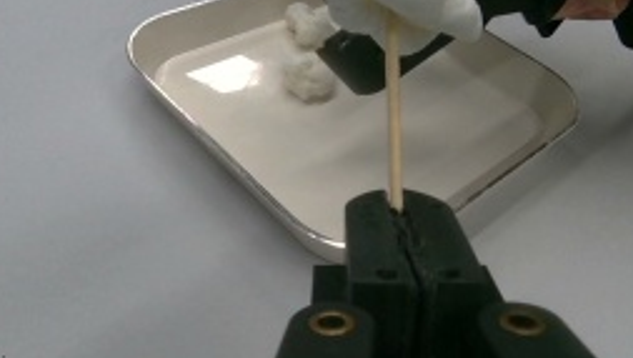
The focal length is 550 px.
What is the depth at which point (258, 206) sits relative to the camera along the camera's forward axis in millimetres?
194

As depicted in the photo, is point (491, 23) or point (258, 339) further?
point (491, 23)

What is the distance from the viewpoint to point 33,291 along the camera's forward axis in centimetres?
16.1

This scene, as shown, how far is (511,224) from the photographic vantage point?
201 mm

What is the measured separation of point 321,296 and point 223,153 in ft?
0.348

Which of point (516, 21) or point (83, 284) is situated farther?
point (516, 21)

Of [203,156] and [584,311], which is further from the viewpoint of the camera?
[203,156]

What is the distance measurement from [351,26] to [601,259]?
0.131 m

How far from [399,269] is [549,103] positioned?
19.1 centimetres

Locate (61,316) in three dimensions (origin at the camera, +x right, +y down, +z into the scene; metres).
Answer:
(-0.073, 0.040, 0.157)

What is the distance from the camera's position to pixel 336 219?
0.192 m

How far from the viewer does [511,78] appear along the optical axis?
0.835 feet

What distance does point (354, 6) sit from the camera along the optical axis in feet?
0.416

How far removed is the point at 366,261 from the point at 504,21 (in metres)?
0.270

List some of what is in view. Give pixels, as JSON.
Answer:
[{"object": "thin wooden skewer", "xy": [394, 103]}]

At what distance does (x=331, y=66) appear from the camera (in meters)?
0.186

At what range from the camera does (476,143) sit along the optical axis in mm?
228

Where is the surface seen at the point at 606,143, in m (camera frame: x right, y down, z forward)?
(0.132, -0.016, 0.242)
